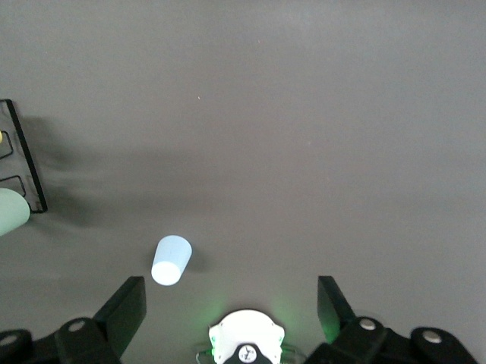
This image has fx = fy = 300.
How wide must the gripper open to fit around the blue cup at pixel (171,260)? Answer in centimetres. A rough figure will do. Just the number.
7

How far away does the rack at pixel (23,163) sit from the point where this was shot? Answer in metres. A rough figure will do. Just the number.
0.57

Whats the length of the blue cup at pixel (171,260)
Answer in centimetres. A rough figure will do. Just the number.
11

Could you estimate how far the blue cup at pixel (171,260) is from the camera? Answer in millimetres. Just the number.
570

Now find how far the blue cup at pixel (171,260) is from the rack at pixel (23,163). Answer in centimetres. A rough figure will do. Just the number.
35

